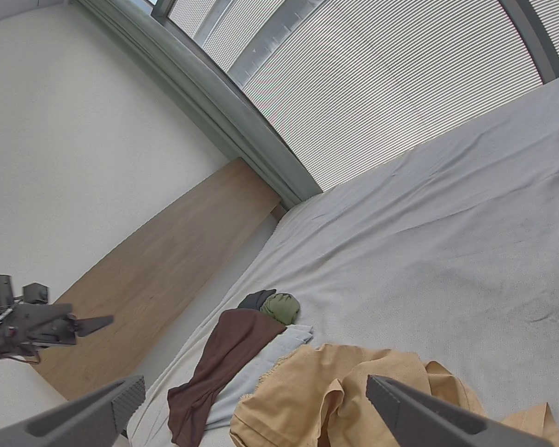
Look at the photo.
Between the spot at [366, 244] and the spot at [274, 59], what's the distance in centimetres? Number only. 114.3
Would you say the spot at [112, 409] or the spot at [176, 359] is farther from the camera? spot at [176, 359]
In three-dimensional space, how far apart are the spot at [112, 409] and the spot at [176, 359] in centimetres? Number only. 87.7
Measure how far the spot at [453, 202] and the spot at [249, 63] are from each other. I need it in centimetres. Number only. 128.4
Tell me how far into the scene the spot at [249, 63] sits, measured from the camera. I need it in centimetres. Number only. 126.6
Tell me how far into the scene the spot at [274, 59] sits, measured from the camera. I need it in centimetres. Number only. 120.5
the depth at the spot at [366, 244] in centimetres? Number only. 62.5
